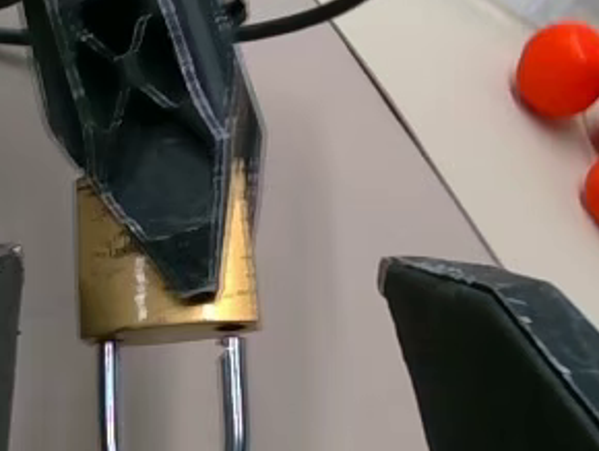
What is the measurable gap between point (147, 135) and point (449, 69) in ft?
1.04

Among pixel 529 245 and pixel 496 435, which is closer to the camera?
pixel 496 435

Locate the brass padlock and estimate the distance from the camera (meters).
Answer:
(160, 288), 0.108 meters

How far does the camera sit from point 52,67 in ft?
0.37

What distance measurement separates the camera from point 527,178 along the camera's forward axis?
0.38 m

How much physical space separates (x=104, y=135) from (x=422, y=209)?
0.24 m

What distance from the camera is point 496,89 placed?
0.41 meters

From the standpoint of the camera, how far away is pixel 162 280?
108 millimetres

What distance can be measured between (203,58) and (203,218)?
0.02 m

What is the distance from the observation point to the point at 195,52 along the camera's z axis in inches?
4.33

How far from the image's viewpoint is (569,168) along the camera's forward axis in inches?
15.61

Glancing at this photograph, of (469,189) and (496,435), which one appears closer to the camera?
(496,435)

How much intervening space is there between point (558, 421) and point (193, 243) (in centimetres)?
5.1

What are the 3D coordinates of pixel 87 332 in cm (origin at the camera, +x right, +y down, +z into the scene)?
(-2.9, 1.5, 11.0)

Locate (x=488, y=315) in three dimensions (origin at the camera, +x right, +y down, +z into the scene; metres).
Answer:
(0.018, 0.009, 0.083)

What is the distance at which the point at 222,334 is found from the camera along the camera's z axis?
11.6 centimetres

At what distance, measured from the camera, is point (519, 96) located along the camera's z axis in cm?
41.5
